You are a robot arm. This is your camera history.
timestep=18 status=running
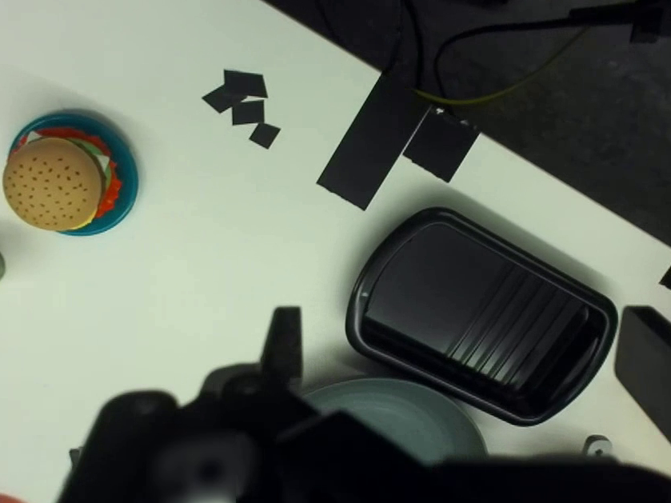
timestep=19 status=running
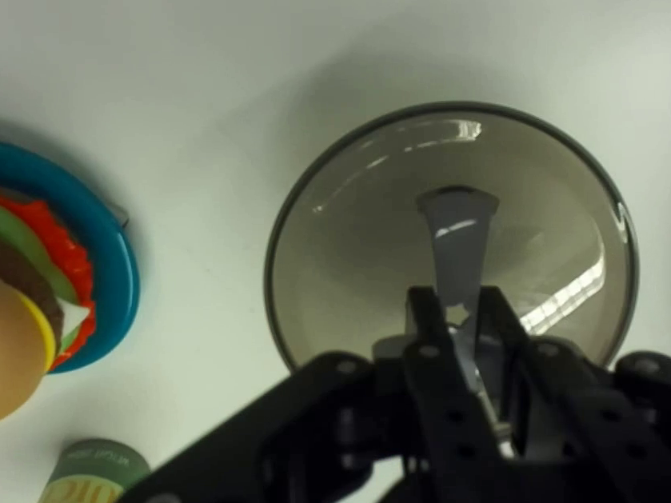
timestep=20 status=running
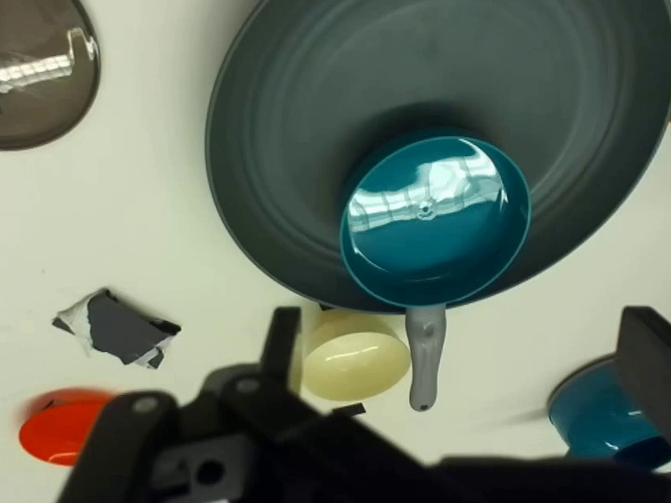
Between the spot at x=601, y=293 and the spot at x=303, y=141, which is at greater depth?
spot at x=601, y=293
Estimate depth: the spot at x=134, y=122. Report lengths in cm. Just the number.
31.8
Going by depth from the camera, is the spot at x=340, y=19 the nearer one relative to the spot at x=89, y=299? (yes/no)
yes
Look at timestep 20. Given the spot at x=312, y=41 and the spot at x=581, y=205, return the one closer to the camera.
spot at x=312, y=41
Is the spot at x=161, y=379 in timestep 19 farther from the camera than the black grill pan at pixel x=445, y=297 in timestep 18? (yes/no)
no
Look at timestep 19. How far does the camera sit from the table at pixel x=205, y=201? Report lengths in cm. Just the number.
21.7
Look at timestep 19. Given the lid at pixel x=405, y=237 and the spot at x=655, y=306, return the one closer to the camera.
lid at pixel x=405, y=237
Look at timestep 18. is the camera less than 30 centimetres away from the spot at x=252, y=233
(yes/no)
no
